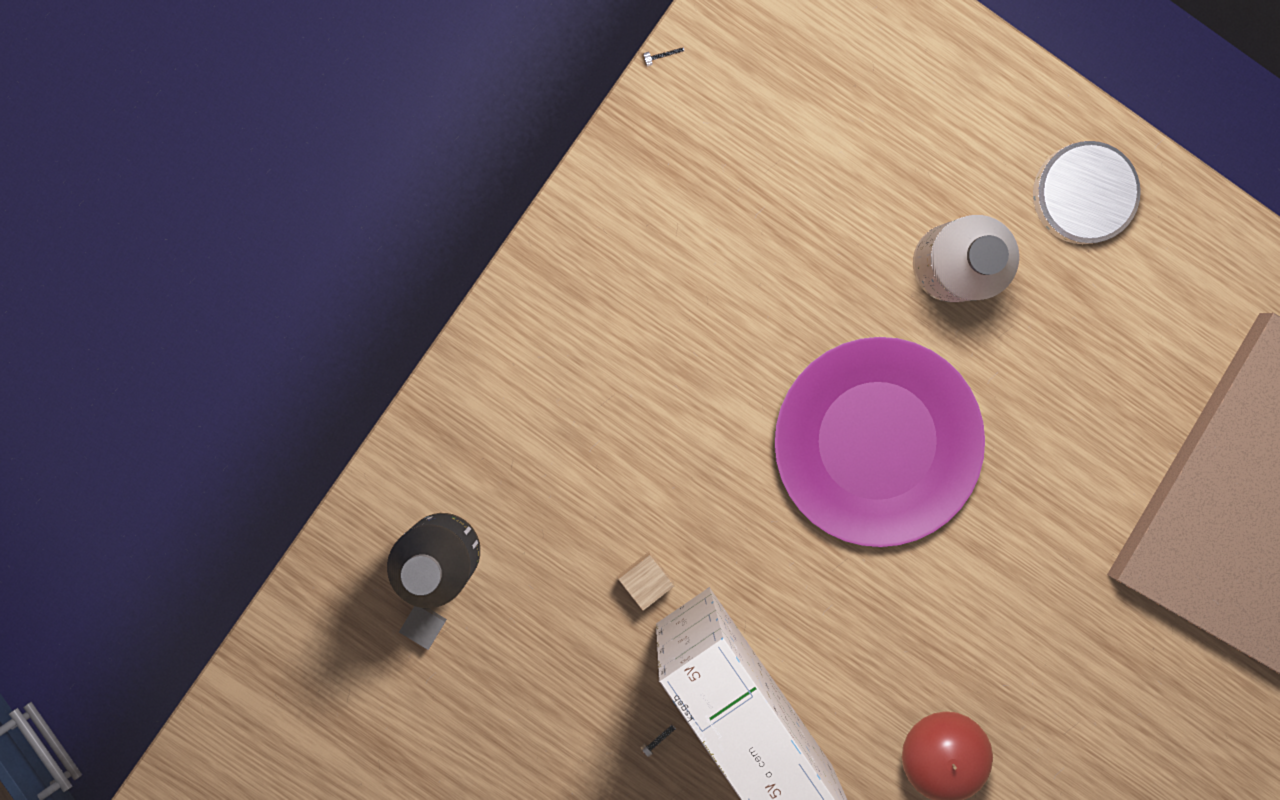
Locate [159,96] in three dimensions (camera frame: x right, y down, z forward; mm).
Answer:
(-557, -352, 2509)

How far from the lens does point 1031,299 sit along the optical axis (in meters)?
1.84

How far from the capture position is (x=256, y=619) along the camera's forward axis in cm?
184.9

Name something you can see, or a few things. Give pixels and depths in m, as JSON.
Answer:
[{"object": "bolt", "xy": [656, 741], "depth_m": 1.844}, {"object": "bottle", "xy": [433, 560], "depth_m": 1.663}]

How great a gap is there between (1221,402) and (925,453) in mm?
248

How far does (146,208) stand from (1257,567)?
1.35m

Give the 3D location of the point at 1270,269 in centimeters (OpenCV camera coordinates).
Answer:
(53.6, -11.1, 183.9)

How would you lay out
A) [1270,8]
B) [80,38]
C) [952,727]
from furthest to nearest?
[80,38] > [1270,8] > [952,727]

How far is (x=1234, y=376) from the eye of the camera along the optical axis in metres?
1.81

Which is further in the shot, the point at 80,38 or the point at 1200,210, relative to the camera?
the point at 80,38

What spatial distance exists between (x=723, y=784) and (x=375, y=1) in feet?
3.58

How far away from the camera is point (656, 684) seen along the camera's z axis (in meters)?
1.85

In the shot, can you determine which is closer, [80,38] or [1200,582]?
[1200,582]

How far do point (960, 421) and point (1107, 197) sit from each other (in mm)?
223

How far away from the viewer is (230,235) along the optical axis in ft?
8.25

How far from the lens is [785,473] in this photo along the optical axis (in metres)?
1.82

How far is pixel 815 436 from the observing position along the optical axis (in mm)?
1838

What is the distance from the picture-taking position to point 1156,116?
2.51m
